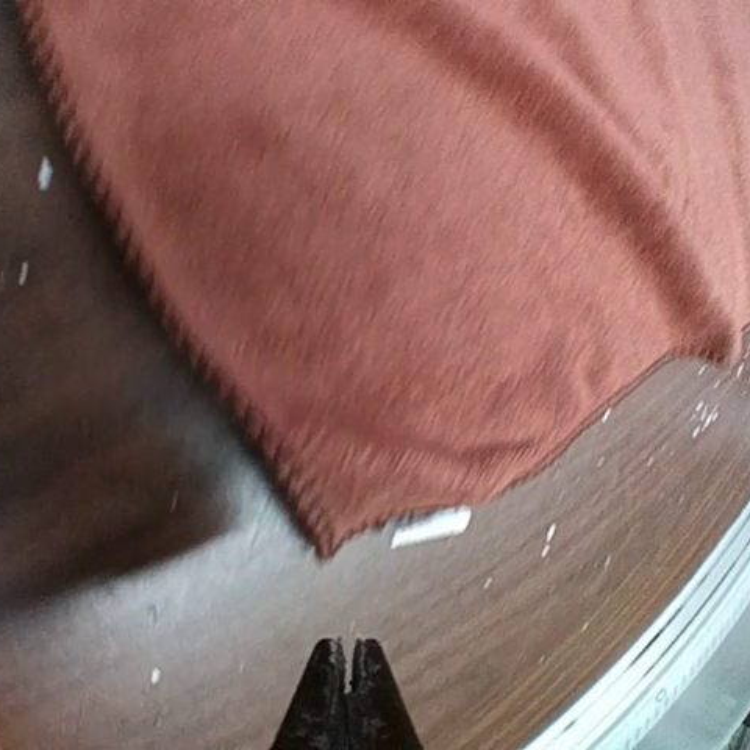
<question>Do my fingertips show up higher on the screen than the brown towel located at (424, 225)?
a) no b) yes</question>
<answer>a) no</answer>
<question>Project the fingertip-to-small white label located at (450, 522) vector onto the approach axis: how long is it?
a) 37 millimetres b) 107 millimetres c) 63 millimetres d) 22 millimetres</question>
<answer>c) 63 millimetres</answer>
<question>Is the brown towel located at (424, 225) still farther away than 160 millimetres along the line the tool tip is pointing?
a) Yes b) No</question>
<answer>b) No</answer>
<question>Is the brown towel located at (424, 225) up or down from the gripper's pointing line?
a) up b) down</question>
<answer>a) up</answer>
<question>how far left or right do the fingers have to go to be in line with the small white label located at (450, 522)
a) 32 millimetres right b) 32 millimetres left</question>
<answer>a) 32 millimetres right</answer>
